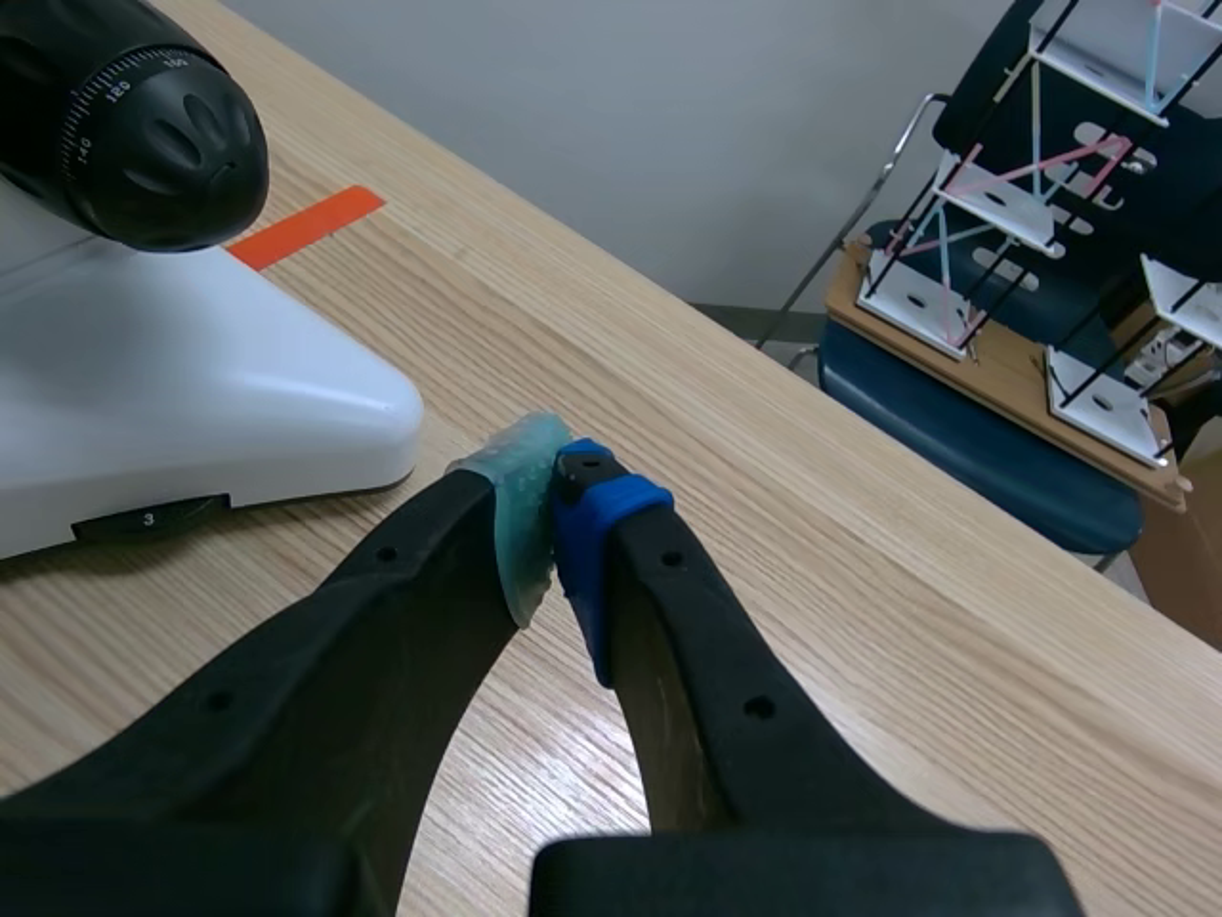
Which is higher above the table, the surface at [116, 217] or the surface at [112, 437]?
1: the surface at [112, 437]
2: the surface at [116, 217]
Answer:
2: the surface at [116, 217]
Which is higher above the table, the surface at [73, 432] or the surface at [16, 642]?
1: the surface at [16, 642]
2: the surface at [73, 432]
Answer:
2: the surface at [73, 432]
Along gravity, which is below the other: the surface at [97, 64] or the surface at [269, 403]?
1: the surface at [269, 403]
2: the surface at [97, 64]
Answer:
1: the surface at [269, 403]
